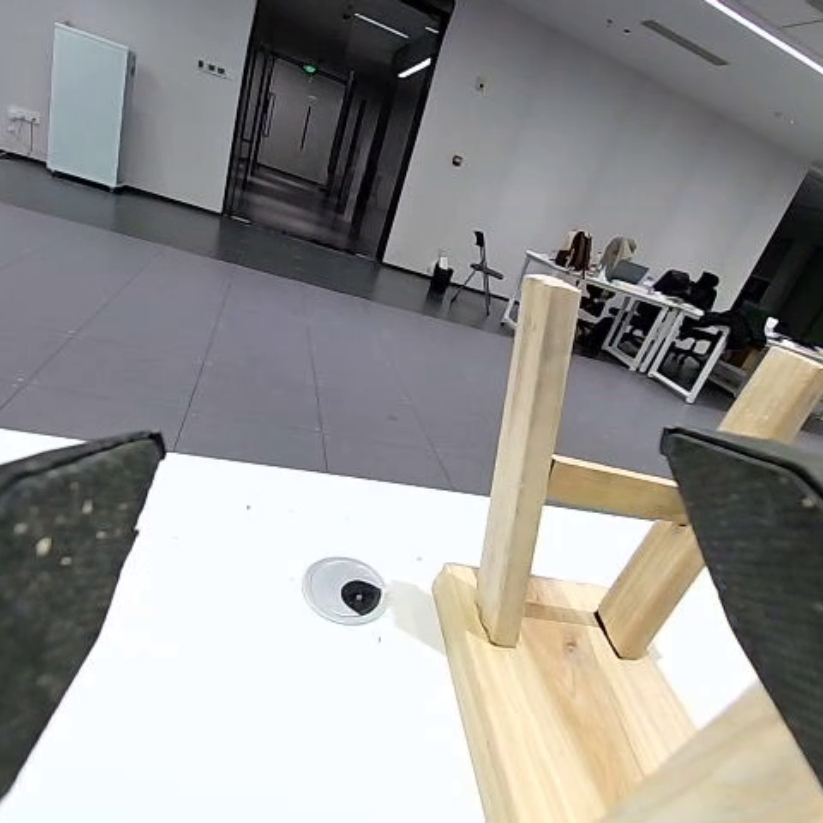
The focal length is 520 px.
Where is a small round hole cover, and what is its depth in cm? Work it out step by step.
Location: (343, 590)
Edges: (304, 590), (384, 590)
Apparent size = 384 - 304 = 80 px
Real size ≈ 5.3 cm
Distance from the camera = focal length * real size / apparent size = 520 * 5.3 / 80 = 34.5 cm
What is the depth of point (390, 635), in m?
0.320
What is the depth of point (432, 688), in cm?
29.8
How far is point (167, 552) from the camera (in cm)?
32.4
